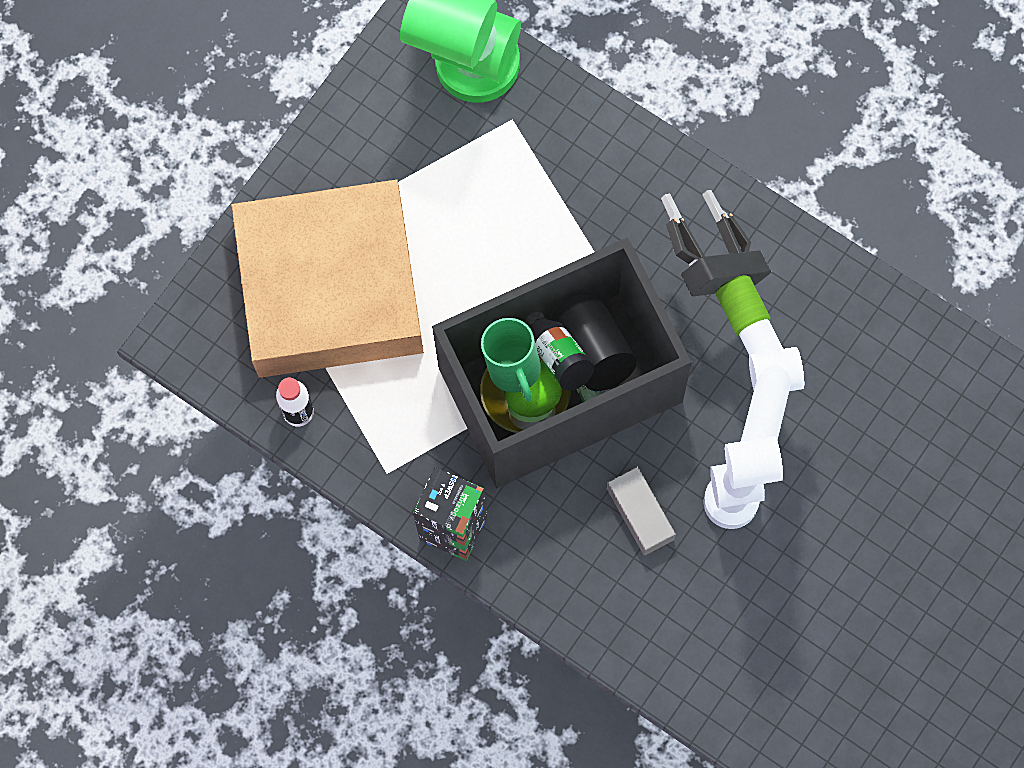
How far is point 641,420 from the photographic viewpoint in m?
3.543

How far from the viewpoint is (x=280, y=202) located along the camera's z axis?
354.5 cm

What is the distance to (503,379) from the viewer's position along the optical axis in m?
3.358

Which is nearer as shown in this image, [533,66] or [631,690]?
[631,690]

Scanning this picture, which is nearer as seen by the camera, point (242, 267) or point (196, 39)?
point (242, 267)

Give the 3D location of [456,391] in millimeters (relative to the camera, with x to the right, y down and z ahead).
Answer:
(-78, 11, 3448)

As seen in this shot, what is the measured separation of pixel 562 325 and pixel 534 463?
0.210m

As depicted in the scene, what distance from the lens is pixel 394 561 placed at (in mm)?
4403

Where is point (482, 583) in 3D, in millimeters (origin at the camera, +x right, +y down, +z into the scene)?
(-42, 285, 3491)

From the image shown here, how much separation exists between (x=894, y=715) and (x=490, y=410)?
2.356 ft

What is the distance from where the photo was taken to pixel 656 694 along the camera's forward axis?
11.309 ft

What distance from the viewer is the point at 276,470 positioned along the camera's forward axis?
175.16 inches

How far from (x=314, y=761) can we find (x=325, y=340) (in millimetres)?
1101

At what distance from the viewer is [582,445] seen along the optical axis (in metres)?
3.519

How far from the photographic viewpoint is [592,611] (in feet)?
11.413

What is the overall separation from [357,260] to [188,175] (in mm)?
1165

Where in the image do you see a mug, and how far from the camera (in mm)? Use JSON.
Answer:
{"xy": [597, 339], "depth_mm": 3407}

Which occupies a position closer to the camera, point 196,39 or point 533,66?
point 533,66
